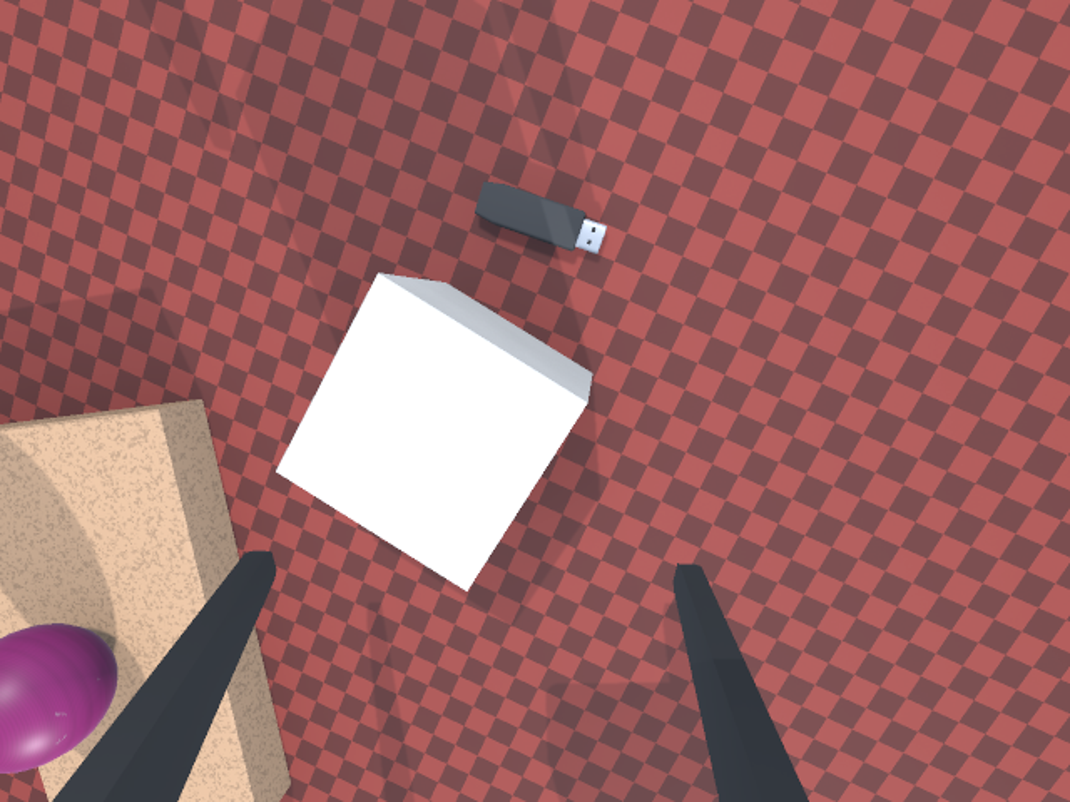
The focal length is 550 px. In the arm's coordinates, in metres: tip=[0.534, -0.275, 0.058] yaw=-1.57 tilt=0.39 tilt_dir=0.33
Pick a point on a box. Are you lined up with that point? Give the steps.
Box: pixel (132, 570)
Spot straight below the gripper: (511, 493)
Gap right in the image: about -0.120 m
Gap up in the image: about -0.028 m
Image right, in the arm's axes = (cos(yaw), sin(yaw)) = (cos(-1.57), sin(-1.57)) = (0.001, -1.000)
Image up, in the arm's axes = (-sin(yaw), cos(yaw)) = (1.000, 0.001)
Move = gap right * image right + gap up * image up = -0.120 * (0.001, -1.000) + (-0.028) * (1.000, 0.001) = (-0.028, 0.120) m
Target = tip + move = (0.534, -0.275) + (-0.028, 0.120) = (0.506, -0.155) m
Length of the move = sqrt((-0.028)^2 + 0.120^2) = 0.123 m
Lined up (within 0.02 m)? 0.123 >= 0.02, so no
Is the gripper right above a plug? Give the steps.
Plug: pixel (539, 218)
Spot straight below the gripper: (511, 493)
Gap right in the image: about 0.006 m
Gap up in the image: about 0.086 m
Image right, in the arm's axes = (cos(yaw), sin(yaw)) = (cos(-1.57), sin(-1.57)) = (0.001, -1.000)
Image up, in the arm's axes = (-sin(yaw), cos(yaw)) = (1.000, 0.001)
Move = gap right * image right + gap up * image up = 0.006 * (0.001, -1.000) + 0.086 * (1.000, 0.001) = (0.086, -0.006) m
Target = tip + move = (0.534, -0.275) + (0.086, -0.006) = (0.620, -0.281) m
Length of the move = sqrt(0.086^2 + (-0.006)^2) = 0.086 m
Lined up (within 0.02 m)? 0.086 >= 0.02, so no
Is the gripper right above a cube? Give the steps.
Cube: pixel (435, 423)
Spot straight below the gripper: (511, 493)
Gap right in the image: about -0.010 m
Gap up in the image: about 0.034 m
Image right, in the arm's axes = (cos(yaw), sin(yaw)) = (cos(-1.57), sin(-1.57)) = (0.001, -1.000)
Image up, in the arm's axes = (-sin(yaw), cos(yaw)) = (1.000, 0.001)
Move = gap right * image right + gap up * image up = -0.010 * (0.001, -1.000) + 0.034 * (1.000, 0.001) = (0.034, 0.010) m
Target = tip + move = (0.534, -0.275) + (0.034, 0.010) = (0.568, -0.265) m
Length of the move = sqrt(0.034^2 + 0.010^2) = 0.035 m
Lined up (within 0.02 m)? 0.035 >= 0.02, so no
